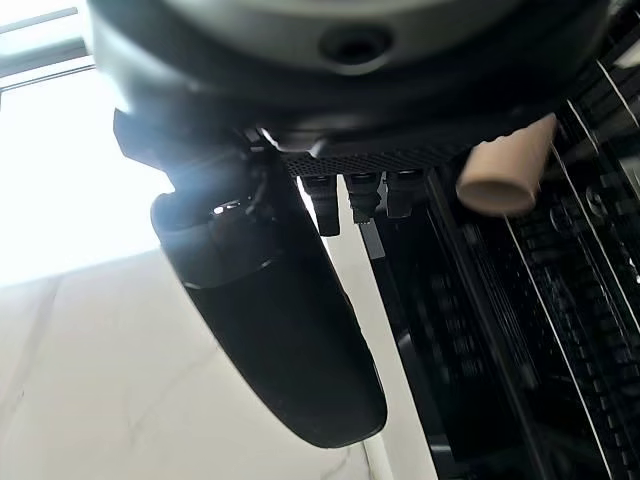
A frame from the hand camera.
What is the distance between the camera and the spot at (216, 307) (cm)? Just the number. 6.4
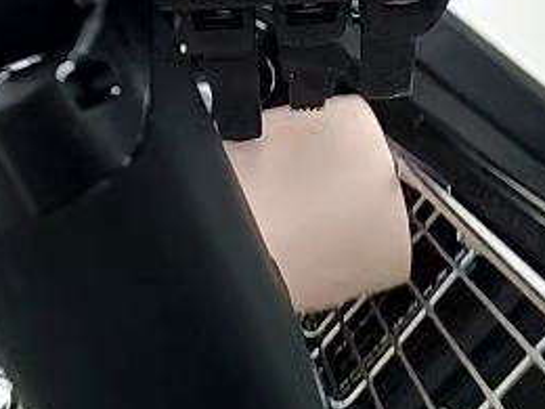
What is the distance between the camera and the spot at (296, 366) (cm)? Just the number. 8.6
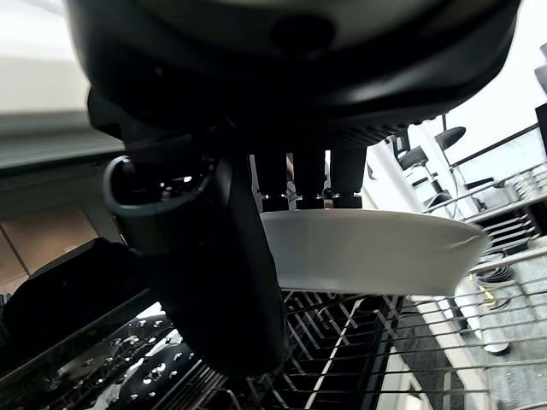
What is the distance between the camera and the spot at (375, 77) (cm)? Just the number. 4.6
